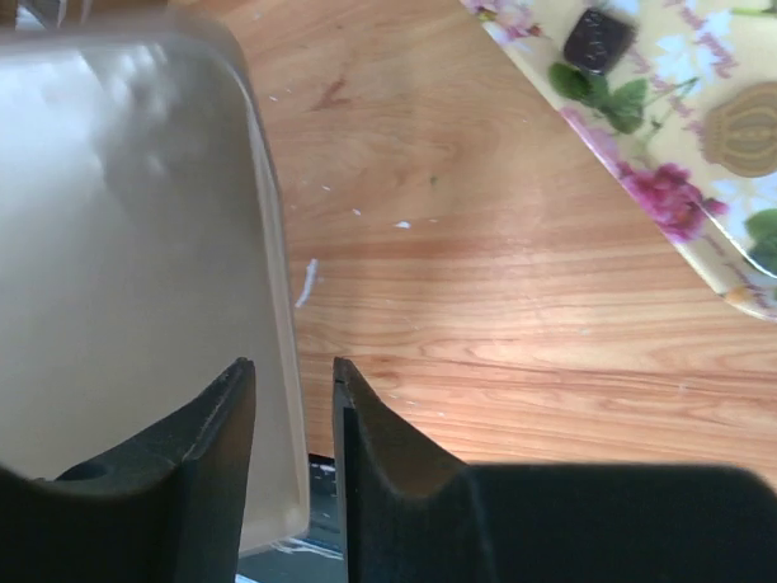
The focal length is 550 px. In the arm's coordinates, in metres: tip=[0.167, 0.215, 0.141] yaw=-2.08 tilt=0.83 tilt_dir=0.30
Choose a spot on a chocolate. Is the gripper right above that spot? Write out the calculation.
Chocolate: at (597, 36)
Where the gripper would land: (480, 273)
Offset right in the image ≈ 0.035 m
Offset up in the image ≈ 0.093 m
Image right, in the arm's axes = (cos(yaw), sin(yaw)) = (cos(-2.08), sin(-2.08)) = (-0.487, -0.873)
Image up, in the arm's axes = (-sin(yaw), cos(yaw)) = (0.873, -0.487)
Move = offset right * image right + offset up * image up = 0.035 * (-0.487, -0.873) + 0.093 * (0.873, -0.487) = (0.064, -0.076) m
Goal = tip + move = (0.167, 0.215) + (0.064, -0.076) = (0.231, 0.139) m
Distance to move = sqrt(0.064^2 + (-0.076)^2) = 0.099 m
Lined up (within 0.02 m)? 0.099 >= 0.02, so no
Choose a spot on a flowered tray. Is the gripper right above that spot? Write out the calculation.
Flowered tray: at (670, 205)
Where the gripper would land: (480, 273)
Offset right in the image ≈ 0.068 m
Offset up in the image ≈ 0.039 m
Image right, in the arm's axes = (cos(yaw), sin(yaw)) = (cos(-2.08), sin(-2.08)) = (-0.487, -0.873)
Image up, in the arm's axes = (-sin(yaw), cos(yaw)) = (0.873, -0.487)
Move = offset right * image right + offset up * image up = 0.068 * (-0.487, -0.873) + 0.039 * (0.873, -0.487) = (0.001, -0.078) m
Goal = tip + move = (0.167, 0.215) + (0.001, -0.078) = (0.168, 0.137) m
Distance to move = sqrt(0.001^2 + (-0.078)^2) = 0.078 m
Lined up (within 0.02 m)? 0.078 >= 0.02, so no
